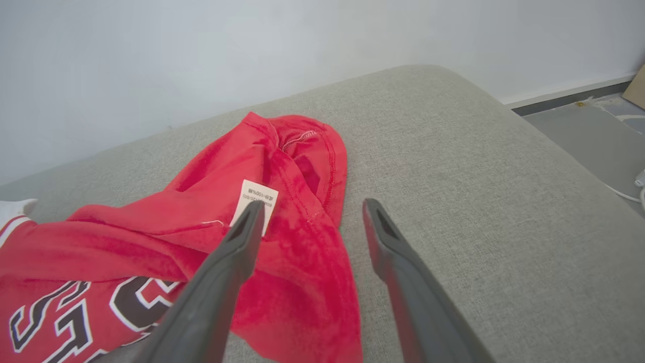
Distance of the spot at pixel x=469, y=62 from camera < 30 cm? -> No.
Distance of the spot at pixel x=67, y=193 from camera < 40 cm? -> Yes.
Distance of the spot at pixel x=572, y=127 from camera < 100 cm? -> Yes.
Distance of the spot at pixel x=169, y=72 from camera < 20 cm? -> No.
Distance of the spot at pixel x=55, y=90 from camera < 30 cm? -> No.
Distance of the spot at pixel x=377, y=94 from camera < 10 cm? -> No.
